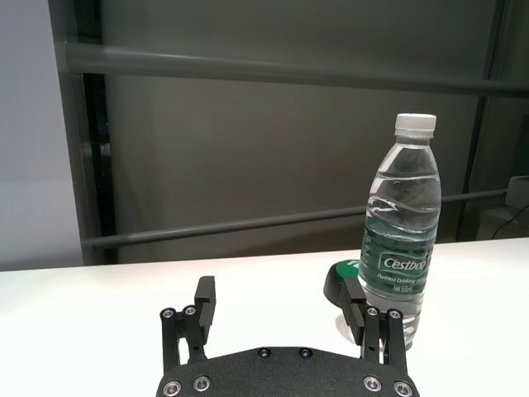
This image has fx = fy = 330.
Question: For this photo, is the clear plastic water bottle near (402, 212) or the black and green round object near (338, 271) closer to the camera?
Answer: the clear plastic water bottle

